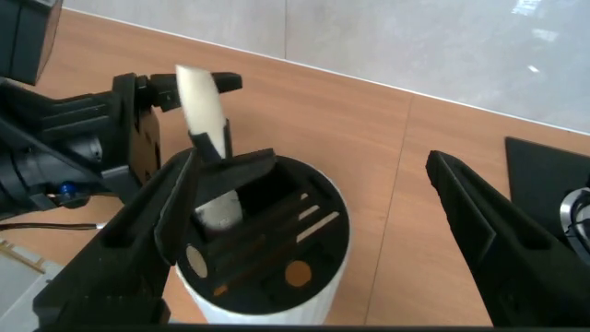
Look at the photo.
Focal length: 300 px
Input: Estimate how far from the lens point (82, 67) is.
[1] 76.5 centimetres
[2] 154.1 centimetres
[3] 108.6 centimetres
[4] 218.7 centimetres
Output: [1] 76.5 centimetres
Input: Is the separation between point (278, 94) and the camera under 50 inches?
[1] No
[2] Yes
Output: [2] Yes
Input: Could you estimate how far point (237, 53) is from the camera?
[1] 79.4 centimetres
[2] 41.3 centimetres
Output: [1] 79.4 centimetres
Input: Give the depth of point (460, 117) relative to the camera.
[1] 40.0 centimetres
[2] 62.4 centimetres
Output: [2] 62.4 centimetres
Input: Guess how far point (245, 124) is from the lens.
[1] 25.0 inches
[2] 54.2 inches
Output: [1] 25.0 inches
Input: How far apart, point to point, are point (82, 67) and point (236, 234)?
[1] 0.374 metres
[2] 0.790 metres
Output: [2] 0.790 metres
